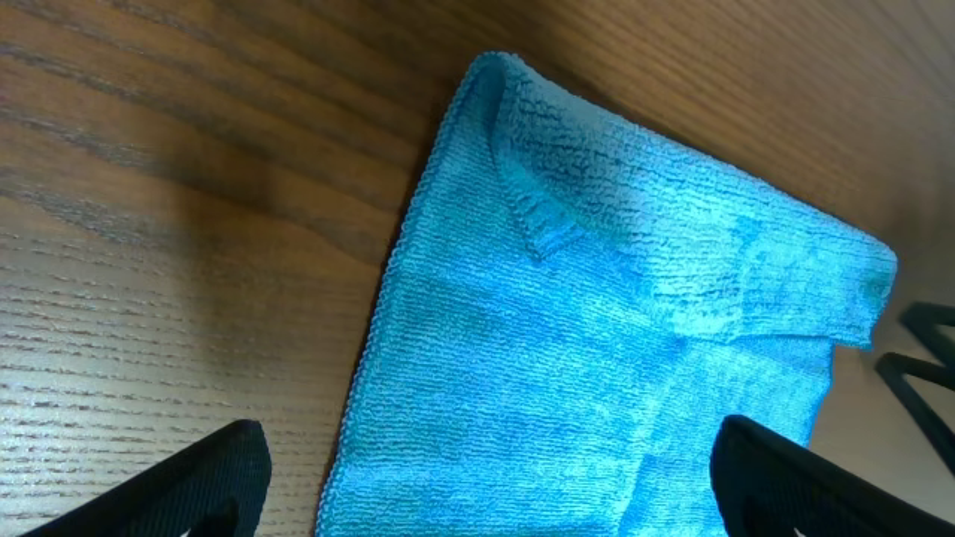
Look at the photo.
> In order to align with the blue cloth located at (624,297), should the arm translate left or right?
Right.
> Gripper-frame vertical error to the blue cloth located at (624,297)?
Down 0.031 m.
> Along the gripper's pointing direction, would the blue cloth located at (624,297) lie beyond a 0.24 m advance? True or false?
False.
